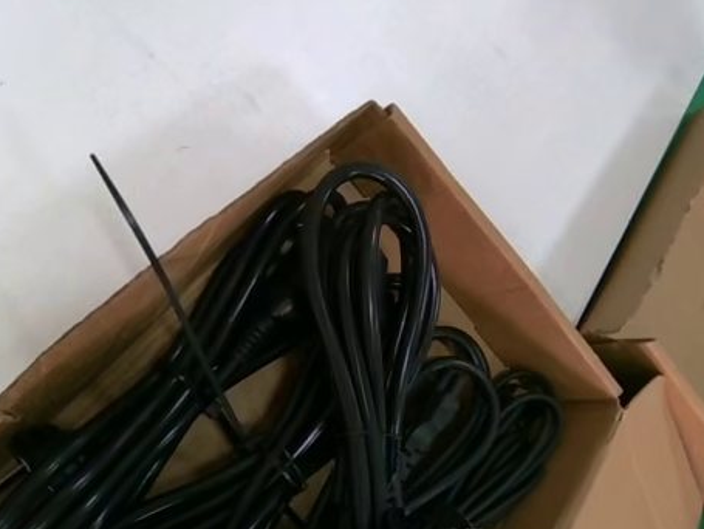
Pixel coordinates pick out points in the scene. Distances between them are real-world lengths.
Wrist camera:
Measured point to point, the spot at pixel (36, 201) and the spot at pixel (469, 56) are 25 cm apart.
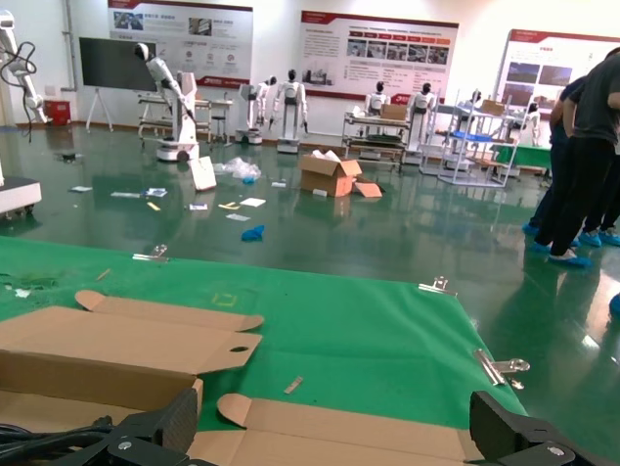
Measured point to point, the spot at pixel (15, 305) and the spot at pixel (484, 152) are 611 cm apart.
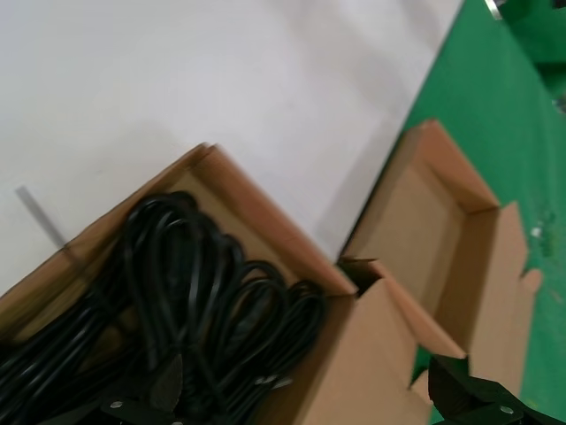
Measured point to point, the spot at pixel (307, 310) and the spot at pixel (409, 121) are 34 cm apart.
